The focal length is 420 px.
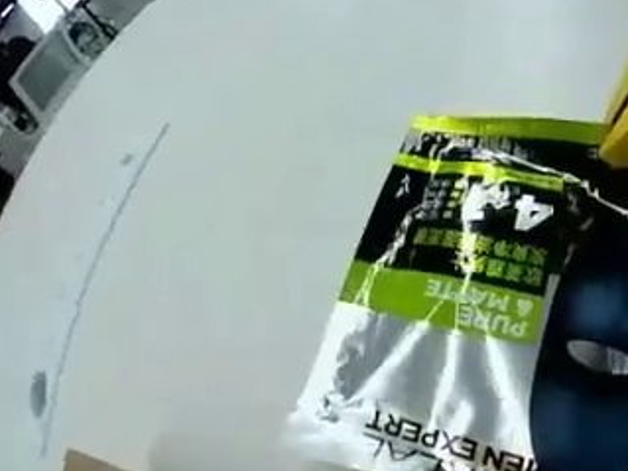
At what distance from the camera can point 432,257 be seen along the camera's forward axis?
152 mm

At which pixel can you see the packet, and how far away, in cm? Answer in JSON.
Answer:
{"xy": [473, 324], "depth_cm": 13.1}

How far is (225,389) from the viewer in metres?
0.176

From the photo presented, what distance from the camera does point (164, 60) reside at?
453mm

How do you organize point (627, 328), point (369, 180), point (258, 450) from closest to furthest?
point (627, 328) < point (258, 450) < point (369, 180)

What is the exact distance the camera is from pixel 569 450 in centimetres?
9.6

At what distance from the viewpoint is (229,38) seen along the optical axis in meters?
0.375

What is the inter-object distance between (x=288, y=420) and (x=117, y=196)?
0.259 m

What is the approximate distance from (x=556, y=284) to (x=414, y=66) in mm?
149

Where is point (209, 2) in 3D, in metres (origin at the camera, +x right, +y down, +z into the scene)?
(-0.166, -0.318, 0.504)

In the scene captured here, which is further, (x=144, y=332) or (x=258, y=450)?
(x=144, y=332)

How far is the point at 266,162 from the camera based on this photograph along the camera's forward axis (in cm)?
23.5

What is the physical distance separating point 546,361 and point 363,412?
0.066 m

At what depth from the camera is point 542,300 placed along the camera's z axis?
0.123 m

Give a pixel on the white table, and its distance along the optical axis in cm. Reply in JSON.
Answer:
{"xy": [247, 127], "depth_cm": 26.5}

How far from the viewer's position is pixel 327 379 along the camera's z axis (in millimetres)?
151

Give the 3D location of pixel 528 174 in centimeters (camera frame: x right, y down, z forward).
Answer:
(8.3, -2.7, 14.8)

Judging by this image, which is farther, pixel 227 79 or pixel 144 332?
pixel 227 79

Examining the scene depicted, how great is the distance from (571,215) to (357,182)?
9.6 cm
